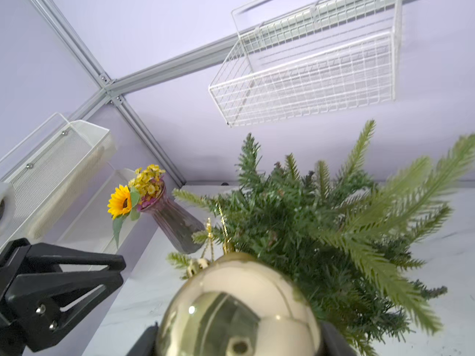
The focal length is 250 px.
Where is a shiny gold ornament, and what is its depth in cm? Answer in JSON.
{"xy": [239, 341], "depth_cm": 6.9}
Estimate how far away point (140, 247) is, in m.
0.849
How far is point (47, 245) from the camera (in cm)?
24.1
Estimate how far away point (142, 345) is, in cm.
8.1
